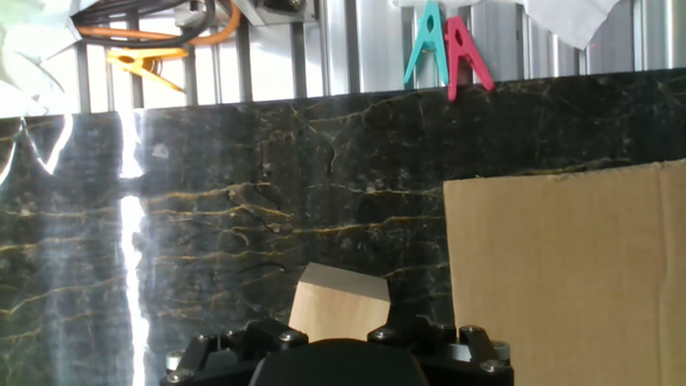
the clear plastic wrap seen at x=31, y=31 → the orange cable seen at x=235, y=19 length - 15.1 cm
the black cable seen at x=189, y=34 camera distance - 34.0 cm
